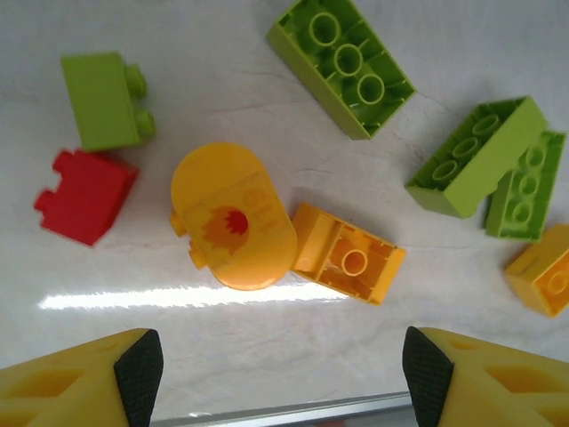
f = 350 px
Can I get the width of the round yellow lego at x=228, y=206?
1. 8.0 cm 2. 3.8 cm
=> 2.
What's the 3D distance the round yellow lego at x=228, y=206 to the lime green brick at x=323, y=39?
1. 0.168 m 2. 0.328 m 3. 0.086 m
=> 3.
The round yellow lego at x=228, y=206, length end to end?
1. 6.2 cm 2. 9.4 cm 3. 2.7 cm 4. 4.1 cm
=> 1.
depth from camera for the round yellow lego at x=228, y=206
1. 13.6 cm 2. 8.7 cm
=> 1.
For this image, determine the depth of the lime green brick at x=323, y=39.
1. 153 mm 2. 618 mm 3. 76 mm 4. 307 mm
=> 1.
